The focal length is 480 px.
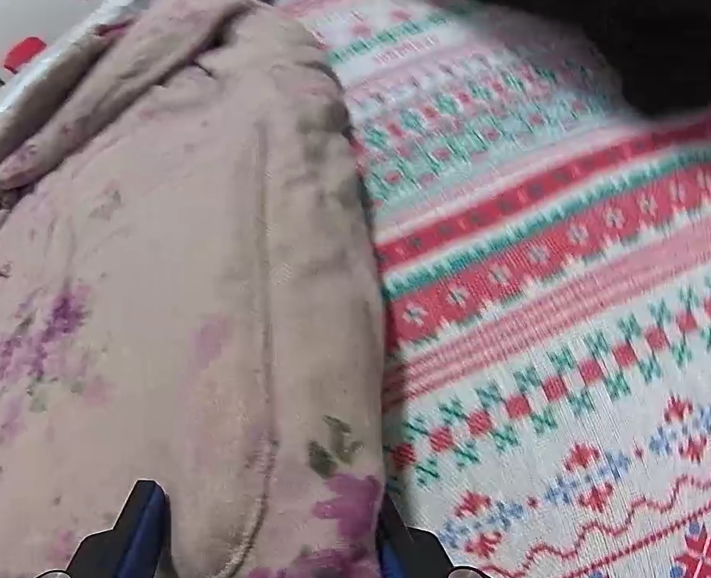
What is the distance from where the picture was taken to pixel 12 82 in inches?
45.59

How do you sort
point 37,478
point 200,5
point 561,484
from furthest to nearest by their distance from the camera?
point 200,5
point 37,478
point 561,484

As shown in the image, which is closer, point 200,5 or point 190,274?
point 190,274

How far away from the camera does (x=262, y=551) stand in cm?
8.0

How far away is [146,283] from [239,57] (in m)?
0.158

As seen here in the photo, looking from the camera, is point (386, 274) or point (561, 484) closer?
point (561, 484)

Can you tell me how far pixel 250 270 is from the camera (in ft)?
0.421

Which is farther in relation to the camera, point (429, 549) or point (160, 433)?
point (160, 433)

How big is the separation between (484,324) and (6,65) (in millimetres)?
2221

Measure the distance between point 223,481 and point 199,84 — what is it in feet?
0.768

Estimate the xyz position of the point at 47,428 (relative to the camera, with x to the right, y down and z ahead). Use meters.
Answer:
(-0.107, 0.047, 0.137)

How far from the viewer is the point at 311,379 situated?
0.340 feet

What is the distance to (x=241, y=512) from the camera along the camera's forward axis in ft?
0.282

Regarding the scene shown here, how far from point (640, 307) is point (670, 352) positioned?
0.016m

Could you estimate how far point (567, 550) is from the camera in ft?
0.304

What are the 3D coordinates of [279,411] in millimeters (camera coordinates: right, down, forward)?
(-16, 26, 99)

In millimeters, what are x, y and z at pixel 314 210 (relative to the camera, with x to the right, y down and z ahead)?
(-12, -23, 142)

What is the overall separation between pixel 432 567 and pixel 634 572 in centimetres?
5.6

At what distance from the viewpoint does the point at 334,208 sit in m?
0.151

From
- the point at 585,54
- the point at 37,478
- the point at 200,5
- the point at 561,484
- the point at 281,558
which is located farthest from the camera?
the point at 200,5

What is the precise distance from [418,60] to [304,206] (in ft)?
0.474

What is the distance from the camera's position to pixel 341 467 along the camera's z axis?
92 mm

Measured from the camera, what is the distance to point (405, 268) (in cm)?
15.8
